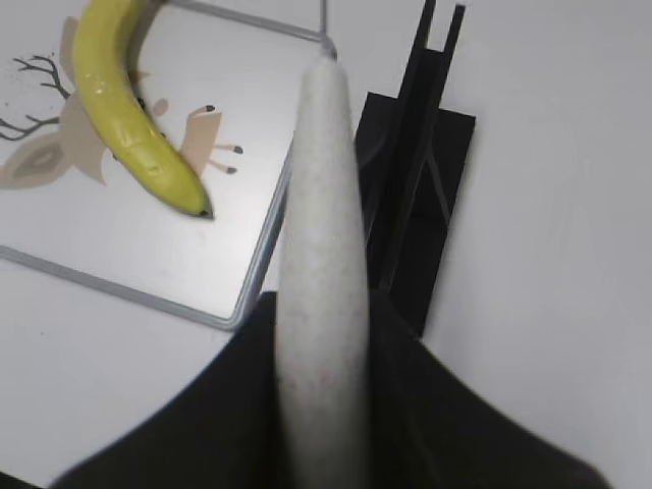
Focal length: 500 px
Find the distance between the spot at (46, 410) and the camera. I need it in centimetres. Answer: 33.4 centimeters
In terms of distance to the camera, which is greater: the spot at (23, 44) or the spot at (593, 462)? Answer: the spot at (23, 44)
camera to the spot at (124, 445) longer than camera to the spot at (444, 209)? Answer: no
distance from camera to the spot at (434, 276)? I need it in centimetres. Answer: 32.9 centimeters
